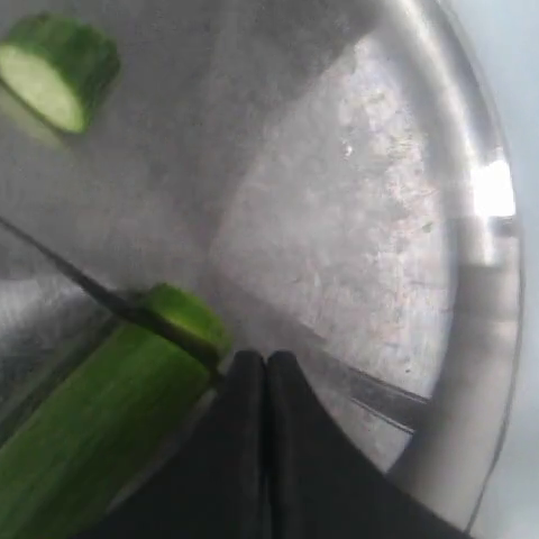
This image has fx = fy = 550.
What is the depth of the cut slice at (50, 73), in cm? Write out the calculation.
Real size ≈ 2.4 cm
Opposite edges: (28, 105), (87, 23)
Size in the image = √((87 - 28)² + (105 - 23)²) = 101 px
Depth = focal length × real size / size in the image = 550 × 2.4 / 101 = 13.1 cm
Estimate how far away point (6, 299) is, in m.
0.127
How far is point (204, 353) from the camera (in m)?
0.130
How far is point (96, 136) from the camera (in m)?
0.141
